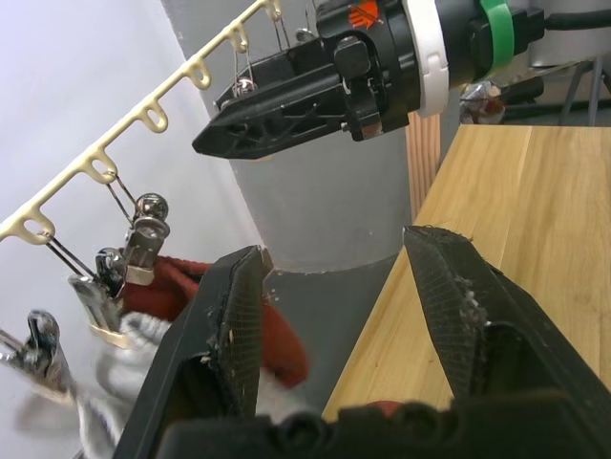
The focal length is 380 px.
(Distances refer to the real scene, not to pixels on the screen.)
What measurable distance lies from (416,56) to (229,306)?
132mm

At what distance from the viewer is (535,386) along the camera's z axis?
62 millimetres

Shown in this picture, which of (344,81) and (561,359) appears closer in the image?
(561,359)

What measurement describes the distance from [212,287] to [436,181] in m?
0.426

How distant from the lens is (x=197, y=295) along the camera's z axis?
0.077 meters

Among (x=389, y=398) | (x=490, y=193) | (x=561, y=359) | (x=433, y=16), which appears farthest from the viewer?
(x=490, y=193)

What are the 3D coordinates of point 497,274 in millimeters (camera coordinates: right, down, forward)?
(38, 10, 74)

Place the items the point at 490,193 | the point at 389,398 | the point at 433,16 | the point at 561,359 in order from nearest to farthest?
the point at 561,359, the point at 433,16, the point at 389,398, the point at 490,193

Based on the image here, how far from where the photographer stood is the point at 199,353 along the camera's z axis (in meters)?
0.064

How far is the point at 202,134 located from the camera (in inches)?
6.64

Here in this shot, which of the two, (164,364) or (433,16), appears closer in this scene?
(164,364)

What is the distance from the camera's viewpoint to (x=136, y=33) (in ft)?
2.785

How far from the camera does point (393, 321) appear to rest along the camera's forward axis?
1.127 feet

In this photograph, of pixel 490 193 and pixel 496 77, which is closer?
pixel 496 77

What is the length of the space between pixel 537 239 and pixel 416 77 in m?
0.278

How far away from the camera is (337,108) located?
0.527 ft

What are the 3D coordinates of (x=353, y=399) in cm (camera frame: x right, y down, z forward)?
(3.7, 13.8, 30.0)

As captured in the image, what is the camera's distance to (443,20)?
150 millimetres

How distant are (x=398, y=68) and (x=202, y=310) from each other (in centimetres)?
12.9

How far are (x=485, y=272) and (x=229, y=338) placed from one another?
0.051 meters

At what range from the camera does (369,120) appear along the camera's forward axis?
0.162 meters

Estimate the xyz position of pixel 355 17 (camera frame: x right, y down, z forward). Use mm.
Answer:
(19, -84, 150)

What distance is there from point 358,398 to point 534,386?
0.263 m
